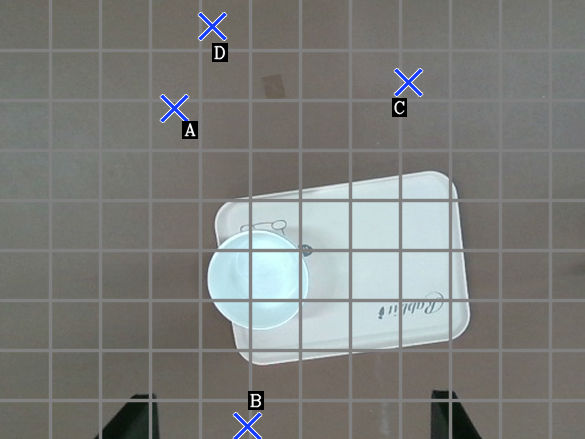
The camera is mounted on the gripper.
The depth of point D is 22.5 inches.
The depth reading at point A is 23.1 inches.
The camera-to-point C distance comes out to 21.8 inches.
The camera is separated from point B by 24.6 inches.
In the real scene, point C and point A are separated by 11.5 inches, point to point.
